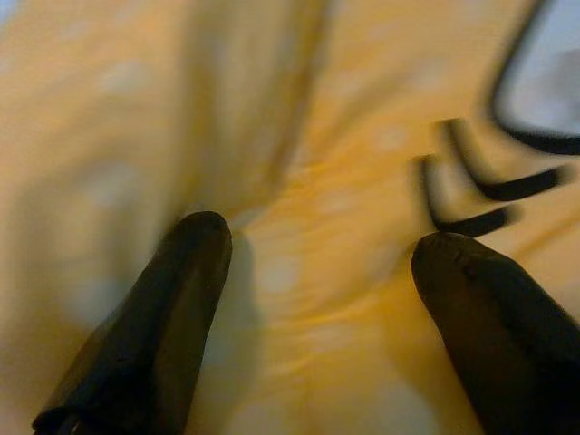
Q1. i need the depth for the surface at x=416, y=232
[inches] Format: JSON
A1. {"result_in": 4.1}

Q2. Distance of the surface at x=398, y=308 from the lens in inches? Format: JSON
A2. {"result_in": 3.8}

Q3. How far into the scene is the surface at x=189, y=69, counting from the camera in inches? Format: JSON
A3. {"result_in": 4.4}

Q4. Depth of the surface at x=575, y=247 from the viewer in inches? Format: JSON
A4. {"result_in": 3.6}

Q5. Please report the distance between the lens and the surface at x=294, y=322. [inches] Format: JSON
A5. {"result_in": 3.8}

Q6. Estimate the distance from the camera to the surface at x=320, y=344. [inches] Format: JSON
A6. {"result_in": 3.7}

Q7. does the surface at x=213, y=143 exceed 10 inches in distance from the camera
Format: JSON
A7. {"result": false}

